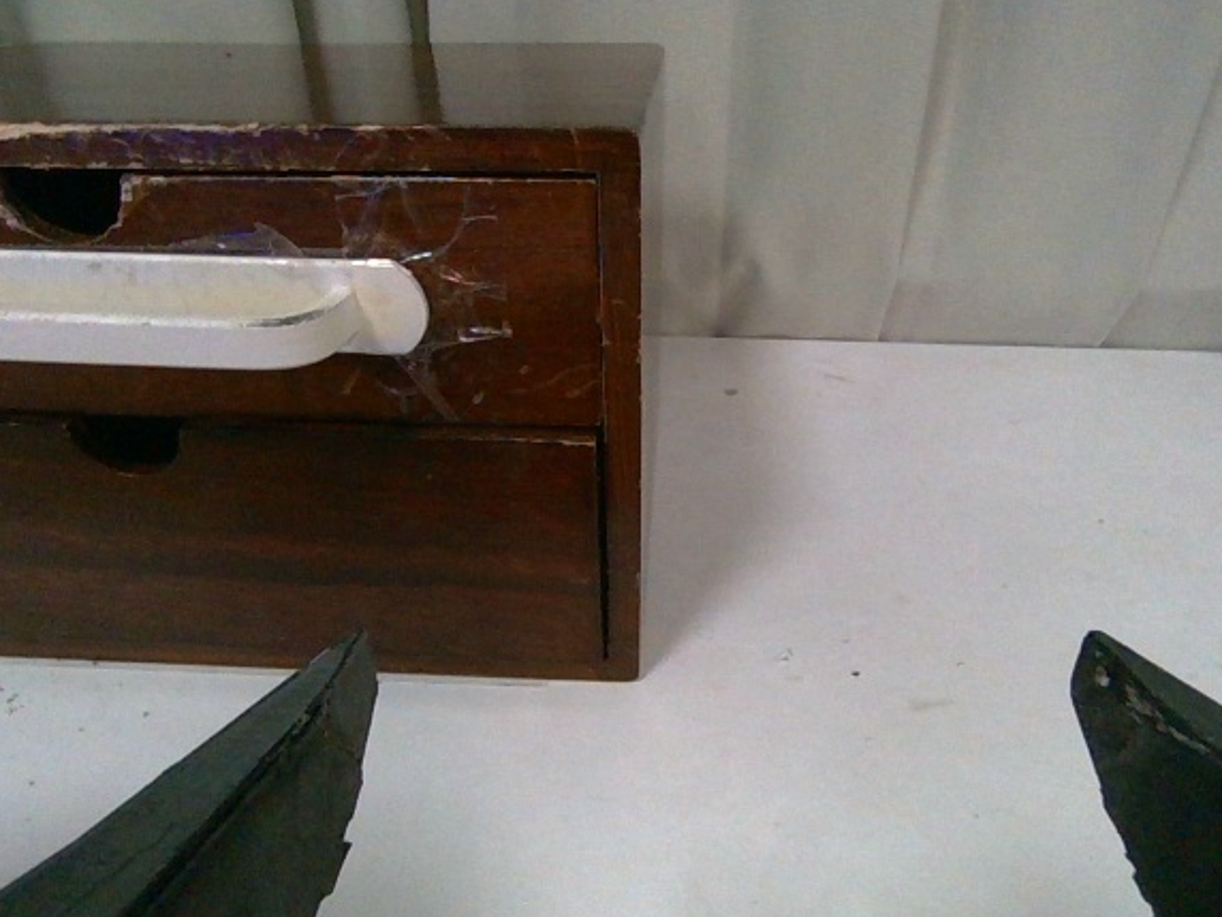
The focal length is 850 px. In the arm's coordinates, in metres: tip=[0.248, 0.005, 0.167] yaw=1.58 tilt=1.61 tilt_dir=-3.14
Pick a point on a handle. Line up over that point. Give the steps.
Handle: pixel (26, 304)
Where the gripper would land: below the image
Offset right in the image ≈ -0.185 m
Offset up in the image ≈ 0.160 m
Image right, in the arm's axes = (cos(yaw), sin(yaw)) = (cos(1.58), sin(1.58)) = (-0.009, 1.000)
Image up, in the arm's axes = (-sin(yaw), cos(yaw)) = (-1.000, -0.009)
Move = offset right * image right + offset up * image up = -0.185 * (-0.009, 1.000) + 0.160 * (-1.000, -0.009) = (-0.158, -0.186) m
Target = tip + move = (0.248, 0.005) + (-0.158, -0.186) = (0.090, -0.181) m
Length of the move = sqrt((-0.158)^2 + (-0.186)^2) = 0.244 m
Already lined up (within 0.02 m)? 0.244 >= 0.02, so no
